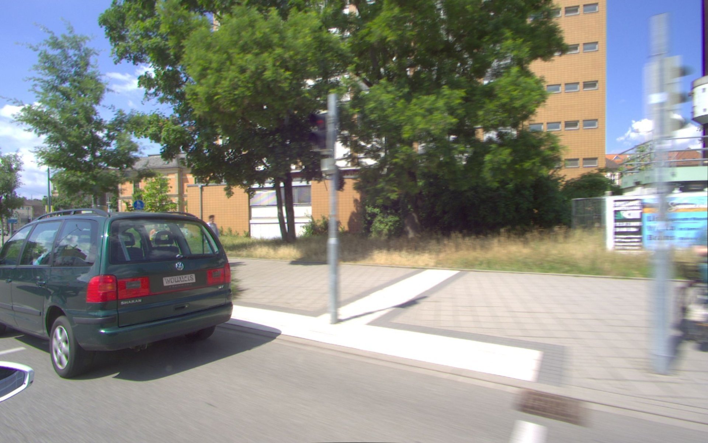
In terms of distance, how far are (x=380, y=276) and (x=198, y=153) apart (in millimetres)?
11927

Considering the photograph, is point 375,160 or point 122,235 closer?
point 122,235

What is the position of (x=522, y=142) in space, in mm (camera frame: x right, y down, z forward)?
(6010, -2931, 12933)

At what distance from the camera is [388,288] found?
8.31m

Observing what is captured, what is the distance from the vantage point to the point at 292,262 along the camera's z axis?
13342mm

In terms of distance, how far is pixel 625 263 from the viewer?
908 centimetres

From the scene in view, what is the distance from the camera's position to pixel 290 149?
489 inches

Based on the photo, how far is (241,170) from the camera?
1670 cm

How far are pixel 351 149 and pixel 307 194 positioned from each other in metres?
20.6

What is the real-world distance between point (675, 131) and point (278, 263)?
1133 centimetres

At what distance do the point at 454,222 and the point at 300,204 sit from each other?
13124mm

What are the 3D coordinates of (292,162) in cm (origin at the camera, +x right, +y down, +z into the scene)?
(-213, -218, 1250)

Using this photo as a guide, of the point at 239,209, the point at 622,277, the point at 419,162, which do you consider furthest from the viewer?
the point at 239,209

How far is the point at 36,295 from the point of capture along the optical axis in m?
4.04

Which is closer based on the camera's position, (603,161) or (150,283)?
(150,283)

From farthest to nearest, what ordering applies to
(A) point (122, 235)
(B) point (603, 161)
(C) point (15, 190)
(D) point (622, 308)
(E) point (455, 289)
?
(B) point (603, 161)
(C) point (15, 190)
(E) point (455, 289)
(D) point (622, 308)
(A) point (122, 235)

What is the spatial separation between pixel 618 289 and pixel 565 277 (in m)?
1.47

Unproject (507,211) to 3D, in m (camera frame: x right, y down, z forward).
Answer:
(7.76, -0.81, 18.40)

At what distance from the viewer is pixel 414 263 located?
38.6 feet

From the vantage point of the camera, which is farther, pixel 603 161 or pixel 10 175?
pixel 603 161

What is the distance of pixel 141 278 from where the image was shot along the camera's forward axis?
3398mm

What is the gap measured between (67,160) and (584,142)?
40.4m

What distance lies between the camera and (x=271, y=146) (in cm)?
1294
